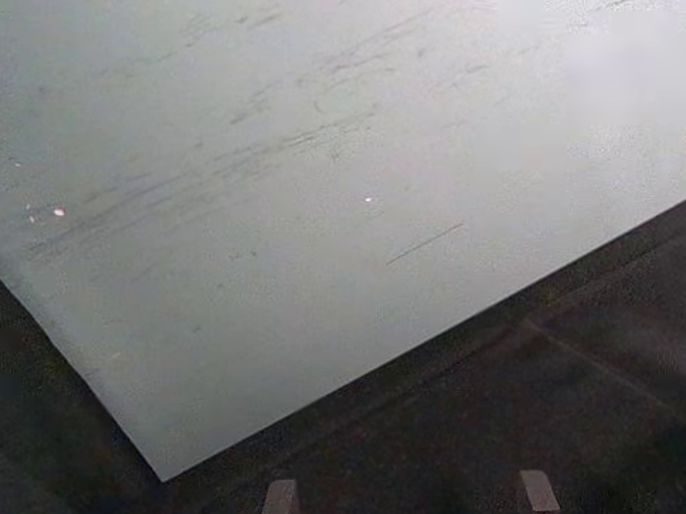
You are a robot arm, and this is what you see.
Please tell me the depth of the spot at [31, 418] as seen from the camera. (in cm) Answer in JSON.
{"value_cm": 61.1}

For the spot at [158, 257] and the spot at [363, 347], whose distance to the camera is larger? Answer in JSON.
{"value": "spot at [363, 347]"}

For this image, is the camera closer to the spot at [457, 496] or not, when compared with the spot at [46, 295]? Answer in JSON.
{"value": true}

